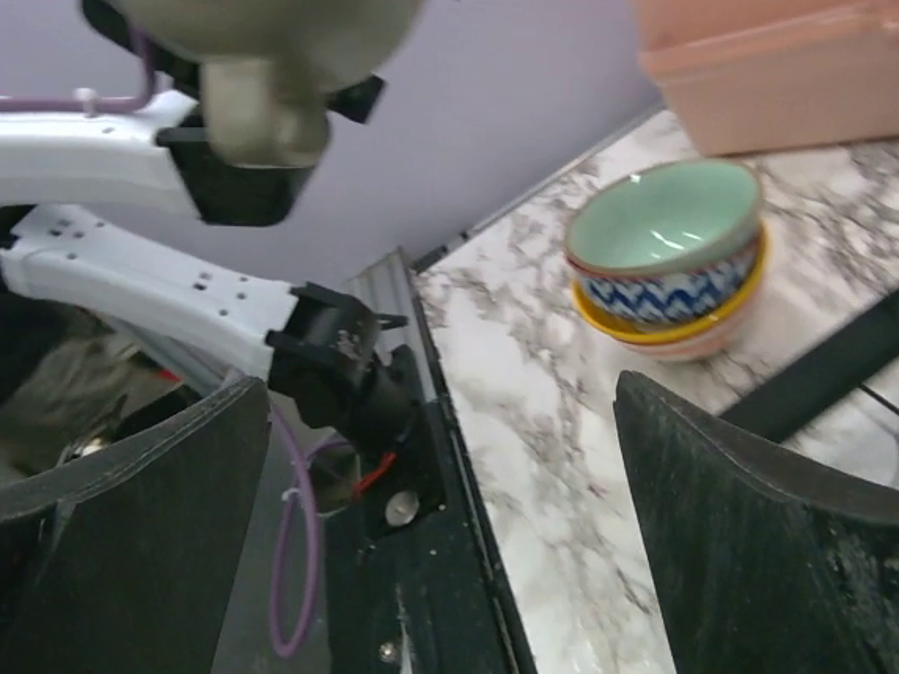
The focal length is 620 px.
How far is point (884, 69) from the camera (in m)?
0.41
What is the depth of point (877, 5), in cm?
38.2
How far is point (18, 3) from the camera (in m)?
0.55
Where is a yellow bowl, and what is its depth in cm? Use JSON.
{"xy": [612, 326], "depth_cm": 38.1}
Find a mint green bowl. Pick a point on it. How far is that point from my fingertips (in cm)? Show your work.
Where the fingertips would meet: pixel (439, 388), depth ≈ 14.9 cm
Mint green bowl: pixel (675, 217), depth ≈ 40.2 cm
Forward = object depth - fingertip depth = 40.2 - 14.9 = 25.3 cm
Right of the fingertips ≈ 14.3 cm
Down from the fingertips ≈ -7.8 cm
Straight-line distance = √(forward² + right² + down²) = √(25.3² + 14.3² + (-7.8)²) = 30.1 cm
